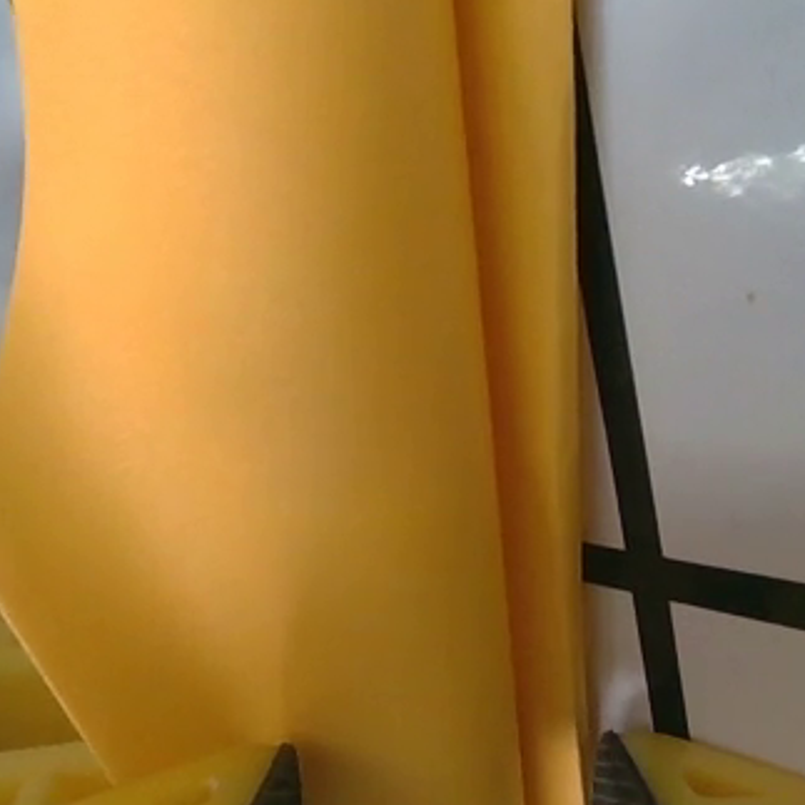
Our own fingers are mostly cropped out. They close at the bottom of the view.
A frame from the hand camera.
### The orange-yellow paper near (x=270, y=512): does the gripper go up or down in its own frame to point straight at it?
Up.

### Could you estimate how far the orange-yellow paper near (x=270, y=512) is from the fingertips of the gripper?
0.032m.

